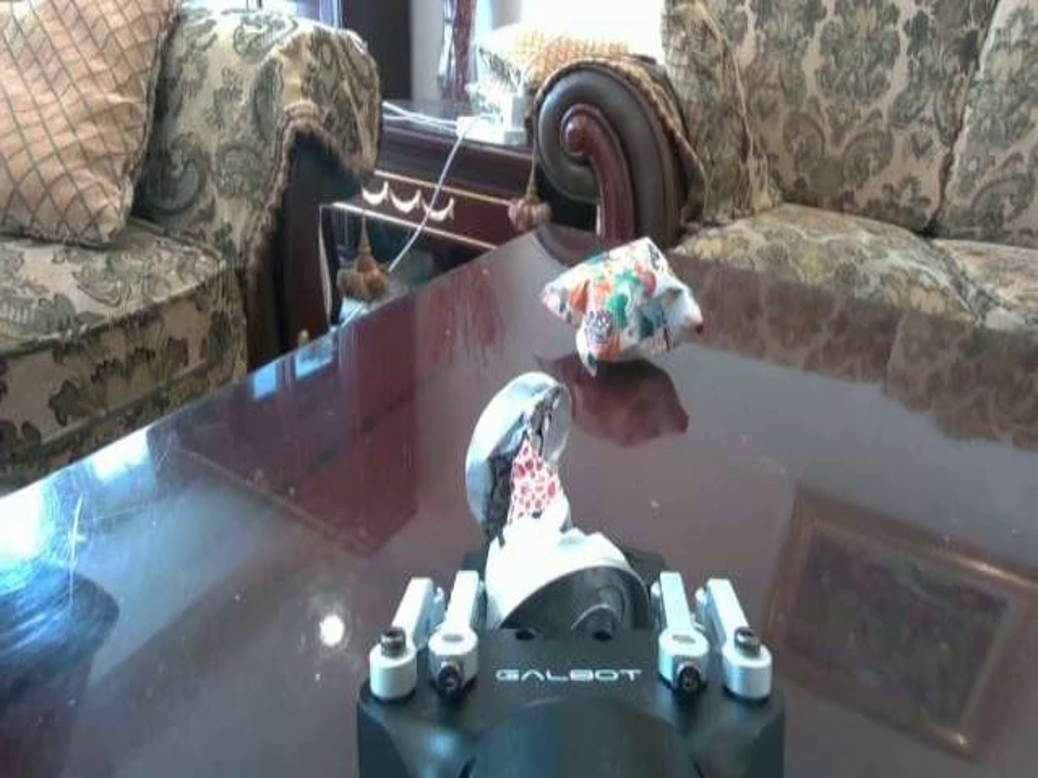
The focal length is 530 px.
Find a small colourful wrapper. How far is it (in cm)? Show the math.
Location: (625, 300)
Edges: (575, 337), (674, 275)
Size in the image = sqrt((674 - 575)^2 + (337 - 275)^2) = 117 px
Physical size: about 7.8 cm
Depth = focal length * physical size / size in the image = 530 * 7.8 / 117 = 35.3 cm
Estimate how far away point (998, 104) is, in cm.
121.3
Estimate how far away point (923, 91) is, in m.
1.266
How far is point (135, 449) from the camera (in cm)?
26.6
